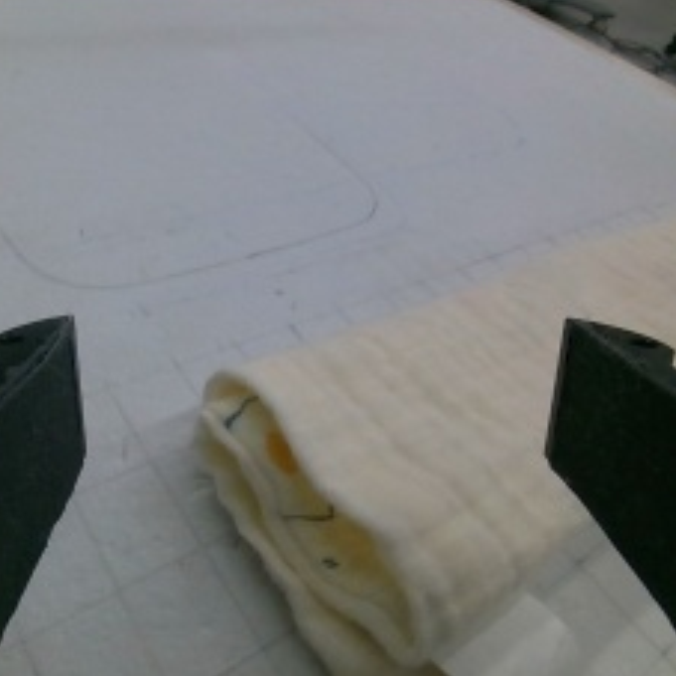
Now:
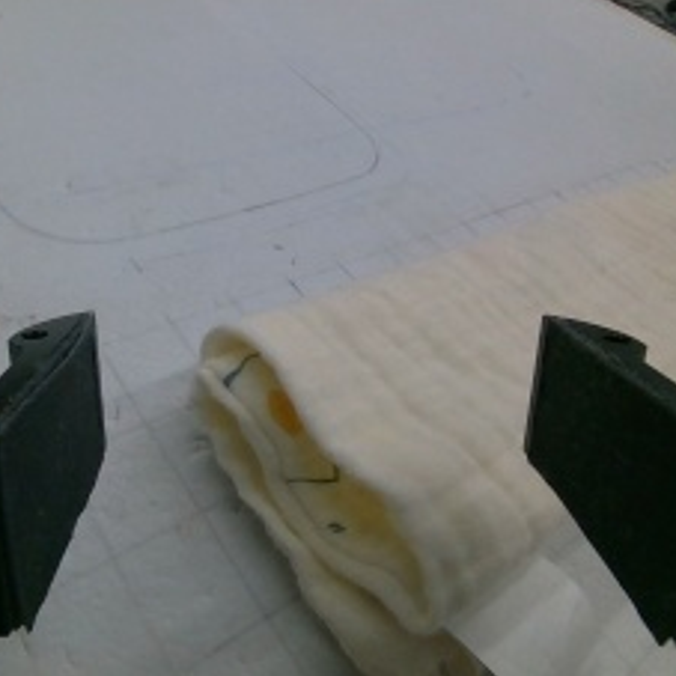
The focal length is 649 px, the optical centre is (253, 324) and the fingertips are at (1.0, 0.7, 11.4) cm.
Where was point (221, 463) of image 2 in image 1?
[222, 500]
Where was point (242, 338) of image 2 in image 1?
[242, 382]
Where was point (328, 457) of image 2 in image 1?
[323, 496]
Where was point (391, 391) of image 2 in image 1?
[383, 433]
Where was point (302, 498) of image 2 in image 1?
[298, 535]
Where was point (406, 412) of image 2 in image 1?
[397, 454]
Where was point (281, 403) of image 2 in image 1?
[278, 444]
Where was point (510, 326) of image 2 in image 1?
[498, 370]
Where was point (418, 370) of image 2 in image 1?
[409, 414]
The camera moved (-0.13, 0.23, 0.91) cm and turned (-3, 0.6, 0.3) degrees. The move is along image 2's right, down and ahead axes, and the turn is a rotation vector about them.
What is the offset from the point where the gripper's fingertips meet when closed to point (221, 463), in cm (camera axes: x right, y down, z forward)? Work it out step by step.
Match in image 1: (222, 500)
Lens distortion: small
Corrected for the turn = (222, 500) rotated by (3, -0.6, -0.3) degrees = (216, 464)
Shift in x = 216 - 221 = -5 px, too small to triangulate
Depth ≈ 13.3 cm
Right of the camera = (x - centre x) × depth / focal length = (221 - 253) × 13.3 / 649 = -0.7 cm
Down from the camera = (y - centre y) × depth / focal length = (463 - 324) × 13.3 / 649 = 2.8 cm
From the fingertips = (right, down, depth) - fingertips = (-0.7, 2.8, 13.3) - (1.0, 0.7, 11.4) = (-1.7, 2.1, 1.9) cm
Is that point where the fingertips would close? no
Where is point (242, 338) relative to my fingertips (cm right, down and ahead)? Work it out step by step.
Match in image 1: (242, 382)
Lens distortion: small
Corrected for the turn = (242, 382) rotated by (3, -0.6, -0.3) degrees = (235, 348)
Shift in y = 348 - 338 = 10 px
Pixels from centre = 348 - 324 = 24 px
Depth = (focal length × move down - pixels from centre × move ahead) / shift = (649 × 0.23 - 24 × 0.91) / 10 = (149.27 - 21.84) / 10 = 127.43 / 10 = 12.7 cm
Right of the camera = (x - centre x) × depth / focal length = (242 - 253) × 12.7 / 649 = -0.2 cm
Down from the camera = (y - centre y) × depth / focal length = (338 - 324) × 12.7 / 649 = 0.3 cm
From the fingertips = (right, down, depth) - fingertips = (-0.2, 0.3, 12.7) - (1.0, 0.7, 11.4) = (-1.2, -0.4, 1.3) cm
Is that point where the fingertips would close? maybe
